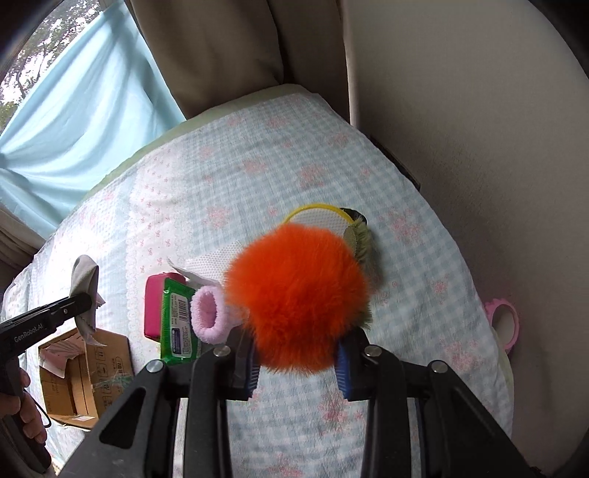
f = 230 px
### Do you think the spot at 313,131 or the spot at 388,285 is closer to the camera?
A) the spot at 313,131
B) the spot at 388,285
B

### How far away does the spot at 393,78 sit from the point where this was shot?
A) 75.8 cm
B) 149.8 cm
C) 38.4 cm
C

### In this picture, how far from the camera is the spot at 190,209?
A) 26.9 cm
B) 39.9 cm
B

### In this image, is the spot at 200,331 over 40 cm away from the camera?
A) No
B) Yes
A

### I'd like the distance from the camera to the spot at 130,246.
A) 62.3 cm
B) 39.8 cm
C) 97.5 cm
B

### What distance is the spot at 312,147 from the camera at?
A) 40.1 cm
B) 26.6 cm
A

